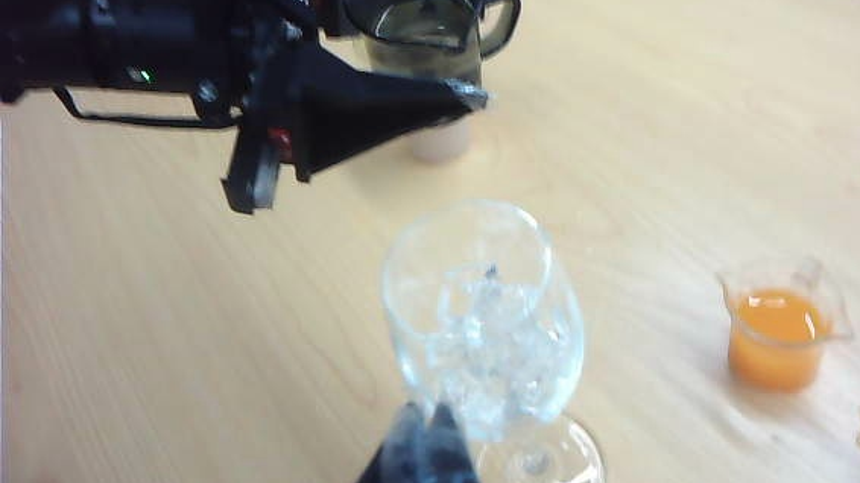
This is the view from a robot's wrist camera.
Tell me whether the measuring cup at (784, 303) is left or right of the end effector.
Right.
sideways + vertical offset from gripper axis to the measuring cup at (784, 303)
Right: 16.9 centimetres, down: 19.9 centimetres.
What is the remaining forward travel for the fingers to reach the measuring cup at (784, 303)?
23.1 centimetres.
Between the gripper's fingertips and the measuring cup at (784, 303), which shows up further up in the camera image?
The measuring cup at (784, 303).
